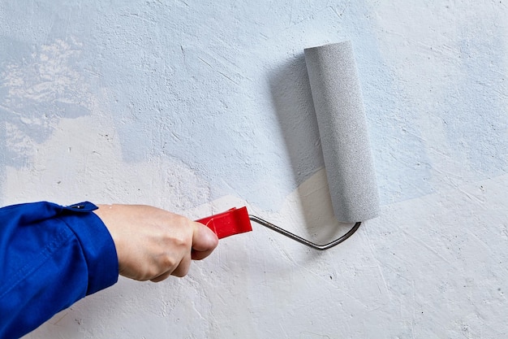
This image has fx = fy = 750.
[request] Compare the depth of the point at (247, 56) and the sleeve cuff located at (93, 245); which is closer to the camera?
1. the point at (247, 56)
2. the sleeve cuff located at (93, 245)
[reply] 2
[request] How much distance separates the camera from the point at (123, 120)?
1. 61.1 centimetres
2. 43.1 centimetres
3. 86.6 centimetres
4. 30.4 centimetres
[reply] 3
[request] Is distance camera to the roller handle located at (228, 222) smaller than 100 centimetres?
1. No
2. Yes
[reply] 2
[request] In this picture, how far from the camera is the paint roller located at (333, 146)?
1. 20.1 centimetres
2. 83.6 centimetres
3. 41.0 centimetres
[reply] 2
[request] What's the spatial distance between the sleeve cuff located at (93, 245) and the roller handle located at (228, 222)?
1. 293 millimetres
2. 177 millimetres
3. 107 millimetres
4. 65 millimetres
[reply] 2
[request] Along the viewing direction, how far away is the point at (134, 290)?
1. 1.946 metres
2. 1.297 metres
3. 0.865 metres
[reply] 3
